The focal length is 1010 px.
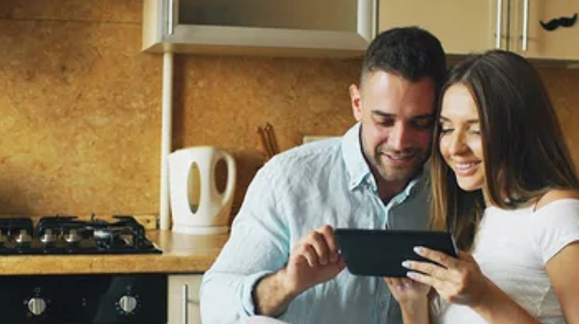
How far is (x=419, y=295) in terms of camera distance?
172cm

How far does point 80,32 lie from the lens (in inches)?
113

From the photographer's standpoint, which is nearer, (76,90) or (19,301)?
(19,301)

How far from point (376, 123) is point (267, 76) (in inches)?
47.6

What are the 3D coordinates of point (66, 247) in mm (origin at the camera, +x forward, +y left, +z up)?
(2358, 520, -199)

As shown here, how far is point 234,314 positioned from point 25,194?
1.23 metres

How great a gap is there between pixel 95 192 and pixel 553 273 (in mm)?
1696

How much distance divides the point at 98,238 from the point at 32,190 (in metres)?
0.53

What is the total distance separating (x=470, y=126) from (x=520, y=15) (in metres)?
1.29

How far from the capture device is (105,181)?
2.91m

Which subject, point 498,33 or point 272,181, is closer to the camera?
point 272,181

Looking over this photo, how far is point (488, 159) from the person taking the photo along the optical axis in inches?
62.5

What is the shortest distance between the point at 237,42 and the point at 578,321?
4.69ft

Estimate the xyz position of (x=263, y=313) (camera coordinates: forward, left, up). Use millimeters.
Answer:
(1749, 44, -263)

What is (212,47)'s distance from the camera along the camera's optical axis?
2.73m

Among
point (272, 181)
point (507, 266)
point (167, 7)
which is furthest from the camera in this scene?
point (167, 7)

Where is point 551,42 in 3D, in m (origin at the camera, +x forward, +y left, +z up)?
(2.85, -0.73, 0.33)

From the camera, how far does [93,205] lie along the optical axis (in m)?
2.90

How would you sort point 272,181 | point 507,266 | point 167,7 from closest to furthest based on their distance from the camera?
point 507,266
point 272,181
point 167,7

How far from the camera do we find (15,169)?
9.33 ft

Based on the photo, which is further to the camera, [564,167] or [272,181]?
[272,181]

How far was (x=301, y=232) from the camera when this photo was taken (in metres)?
1.95

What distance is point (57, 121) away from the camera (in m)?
2.86
